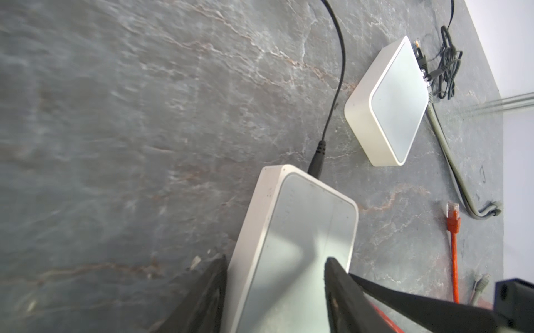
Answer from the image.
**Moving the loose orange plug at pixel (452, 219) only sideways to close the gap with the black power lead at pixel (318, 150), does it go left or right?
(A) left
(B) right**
A

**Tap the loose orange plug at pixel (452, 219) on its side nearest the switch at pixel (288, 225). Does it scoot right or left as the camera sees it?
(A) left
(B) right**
B

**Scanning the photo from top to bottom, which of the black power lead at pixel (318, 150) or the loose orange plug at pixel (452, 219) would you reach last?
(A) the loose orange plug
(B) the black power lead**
A

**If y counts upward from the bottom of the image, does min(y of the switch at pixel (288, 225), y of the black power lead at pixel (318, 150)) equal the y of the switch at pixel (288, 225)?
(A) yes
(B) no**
A

